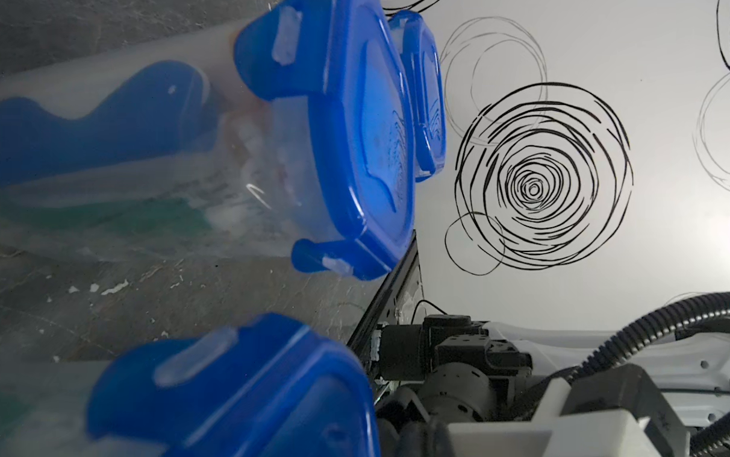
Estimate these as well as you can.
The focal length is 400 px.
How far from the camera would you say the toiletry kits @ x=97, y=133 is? 13.4 cm.
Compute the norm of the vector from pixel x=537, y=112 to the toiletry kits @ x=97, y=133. 66.0 cm.
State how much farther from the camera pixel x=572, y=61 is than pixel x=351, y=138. 50.7 cm.
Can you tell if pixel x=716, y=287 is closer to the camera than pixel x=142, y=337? No.
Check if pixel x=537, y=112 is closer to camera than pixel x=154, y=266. No.
